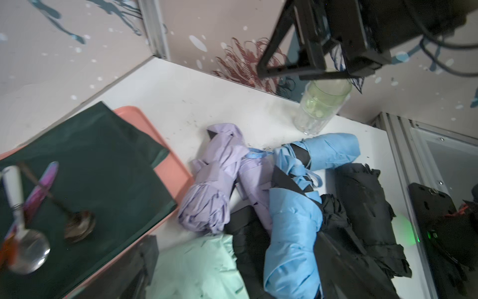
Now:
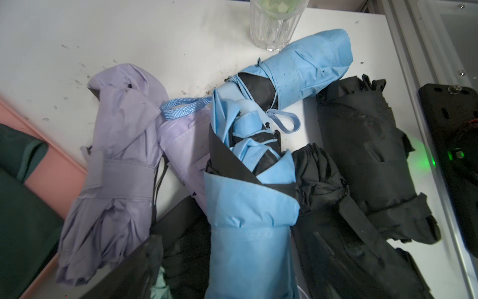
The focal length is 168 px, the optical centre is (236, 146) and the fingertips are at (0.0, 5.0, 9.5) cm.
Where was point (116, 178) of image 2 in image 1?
[221, 179]
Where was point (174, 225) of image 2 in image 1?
[241, 218]
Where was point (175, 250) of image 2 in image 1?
[241, 232]
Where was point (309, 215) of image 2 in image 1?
[326, 232]
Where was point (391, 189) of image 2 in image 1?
[379, 235]
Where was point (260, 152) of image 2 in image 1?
[306, 183]
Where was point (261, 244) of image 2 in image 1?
[304, 224]
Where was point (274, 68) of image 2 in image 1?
[311, 146]
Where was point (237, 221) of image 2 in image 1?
[294, 210]
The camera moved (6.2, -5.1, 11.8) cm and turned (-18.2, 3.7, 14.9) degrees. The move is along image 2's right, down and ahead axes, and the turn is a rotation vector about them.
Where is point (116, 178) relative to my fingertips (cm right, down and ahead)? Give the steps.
Match in image 1: (221, 179)
Lens distortion: small
Corrected for the turn = (221, 179) rotated by (18.2, -3.7, -14.9) degrees = (212, 130)
Disparity in x = 212 - 116 = 96 px
Pixels from centre = 212 - 236 = -24 px
Depth = (focal length × move right - pixels from centre × move ahead) / disparity = (168 × 6.2 - (-24) × 11.8) / 96 = (1041.6 - (-283.2)) / 96 = 1324.8 / 96 = 13.8 cm
Right of the camera = (x - centre x) × depth / focal length = (116 - 236) × 13.8 / 168 = -9.9 cm
Down from the camera = (y - centre y) × depth / focal length = (178 - 146) × 13.8 / 168 = 2.6 cm
From the fingertips = (right, down, depth) - fingertips = (-9.9, 2.6, 13.8) - (0.0, 5.0, 9.5) = (-9.9, -2.4, 4.3) cm
Between the fingers? no
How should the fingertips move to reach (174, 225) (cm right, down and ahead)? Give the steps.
Match in image 1: (241, 218)
Lens distortion: small
Corrected for the turn = (241, 218) rotated by (18.2, -3.7, -14.9) degrees = (241, 159)
Disparity in x = 241 - 174 = 67 px
Pixels from centre = 241 - 236 = 5 px
Depth = (focal length × move right - pixels from centre × move ahead) / disparity = (168 × 6.2 - 5 × 11.8) / 67 = (1041.6 - 59) / 67 = 982.6 / 67 = 14.7 cm
Right of the camera ≈ -5.3 cm
Down from the camera ≈ 6.5 cm
From the fingertips = (right, down, depth) - fingertips = (-5.3, 6.5, 14.7) - (0.0, 5.0, 9.5) = (-5.3, 1.5, 5.2) cm
Between the fingers? no
